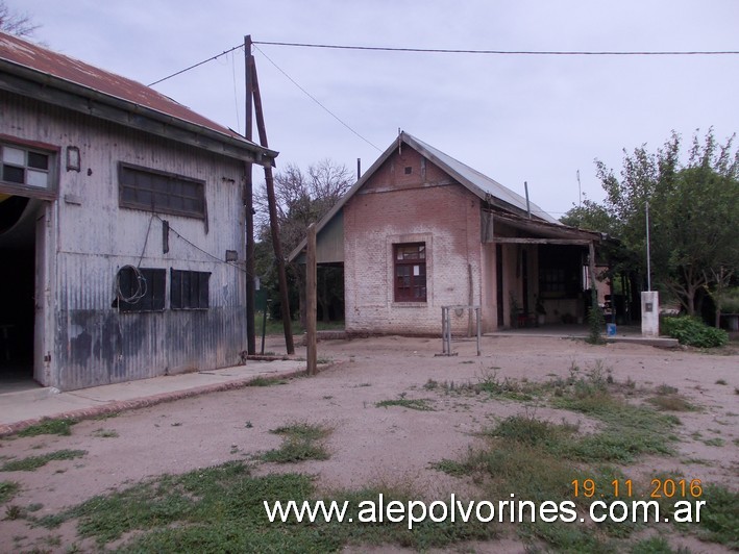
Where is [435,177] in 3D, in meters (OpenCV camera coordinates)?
(2.17, -3.28, 19.42)

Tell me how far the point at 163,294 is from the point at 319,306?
23.7m

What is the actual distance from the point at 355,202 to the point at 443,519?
17292 millimetres

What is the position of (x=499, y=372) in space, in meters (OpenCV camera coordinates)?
(2.59, 1.90, 11.71)

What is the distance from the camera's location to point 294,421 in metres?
7.29

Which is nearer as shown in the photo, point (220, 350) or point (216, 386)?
point (216, 386)

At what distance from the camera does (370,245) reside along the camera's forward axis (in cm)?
2052

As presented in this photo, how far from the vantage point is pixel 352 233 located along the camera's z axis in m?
20.9

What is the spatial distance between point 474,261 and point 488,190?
12.6 feet

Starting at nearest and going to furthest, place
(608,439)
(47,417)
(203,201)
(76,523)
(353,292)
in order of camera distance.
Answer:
(76,523)
(608,439)
(47,417)
(203,201)
(353,292)

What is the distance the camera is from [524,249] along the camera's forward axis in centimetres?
2385

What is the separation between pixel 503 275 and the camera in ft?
70.0

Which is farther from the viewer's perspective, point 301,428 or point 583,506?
point 301,428

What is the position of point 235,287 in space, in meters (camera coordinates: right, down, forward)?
(-2.88, 0.23, 12.63)

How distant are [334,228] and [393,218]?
2459 mm

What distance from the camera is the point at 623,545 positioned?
3821mm

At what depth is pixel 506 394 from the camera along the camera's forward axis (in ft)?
29.5

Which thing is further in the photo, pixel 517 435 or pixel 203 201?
pixel 203 201

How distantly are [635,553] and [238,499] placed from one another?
2802 millimetres

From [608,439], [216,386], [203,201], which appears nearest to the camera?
[608,439]

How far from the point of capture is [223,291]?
40.5ft

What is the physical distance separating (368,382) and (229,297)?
380 centimetres

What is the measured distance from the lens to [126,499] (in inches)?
183
